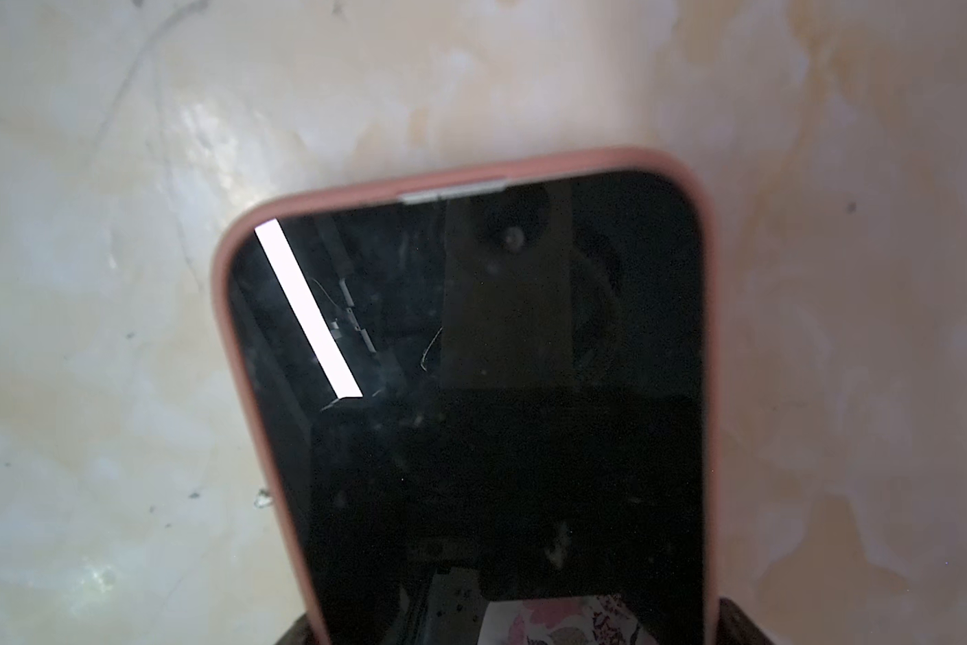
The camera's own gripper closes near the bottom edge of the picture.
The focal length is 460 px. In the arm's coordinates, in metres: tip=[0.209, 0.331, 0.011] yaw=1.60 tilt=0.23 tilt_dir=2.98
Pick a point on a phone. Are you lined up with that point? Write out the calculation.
Phone: pixel (381, 281)
Spot straight below the gripper: (513, 628)
Error right in the image ≈ -0.020 m
Error up in the image ≈ 0.067 m
Image right, in the arm's axes = (cos(yaw), sin(yaw)) = (cos(1.60), sin(1.60)) = (-0.029, 1.000)
Image up, in the arm's axes = (-sin(yaw), cos(yaw)) = (-1.000, -0.029)
Move = error right × image right + error up × image up = -0.020 × (-0.029, 1.000) + 0.067 × (-1.000, -0.029) = (-0.066, -0.022) m
Target = tip + move = (0.209, 0.331) + (-0.066, -0.022) = (0.143, 0.309) m
Length of the move = √((-0.066)² + (-0.022)²) = 0.070 m
Lined up (within 0.02 m)? 0.070 ≥ 0.02, so no
